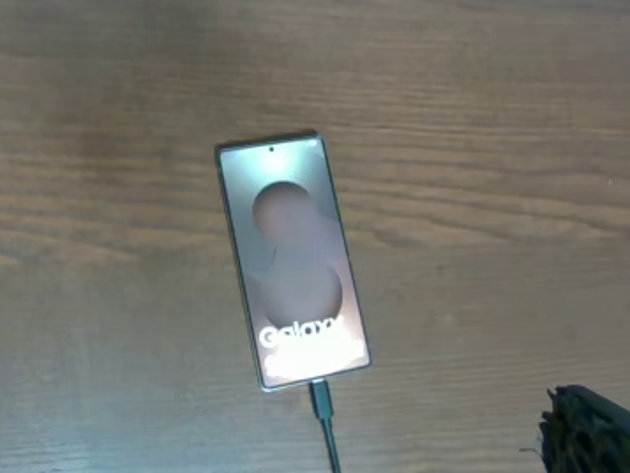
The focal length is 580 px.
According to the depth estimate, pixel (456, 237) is 17.2 in from the camera.
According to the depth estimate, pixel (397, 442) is 15.7 in from the camera.
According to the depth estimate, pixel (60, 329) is 13.5 in from the camera.
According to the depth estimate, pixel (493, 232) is 17.6 in from the camera.
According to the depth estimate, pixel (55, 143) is 14.1 in from the camera.
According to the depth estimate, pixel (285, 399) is 14.9 in from the camera.
